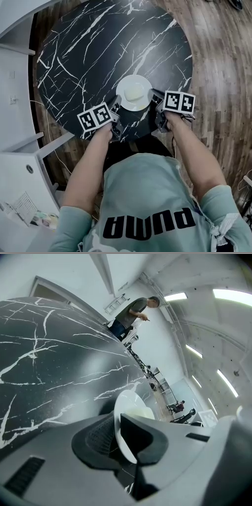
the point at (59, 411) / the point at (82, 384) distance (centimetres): 5.9
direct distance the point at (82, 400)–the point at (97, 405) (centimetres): 2.8
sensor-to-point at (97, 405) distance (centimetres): 12.1
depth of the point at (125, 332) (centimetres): 225.1
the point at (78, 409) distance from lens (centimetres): 9.0
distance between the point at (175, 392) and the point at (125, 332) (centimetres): 592.1
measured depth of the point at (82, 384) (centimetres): 11.7
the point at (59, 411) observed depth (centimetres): 6.8
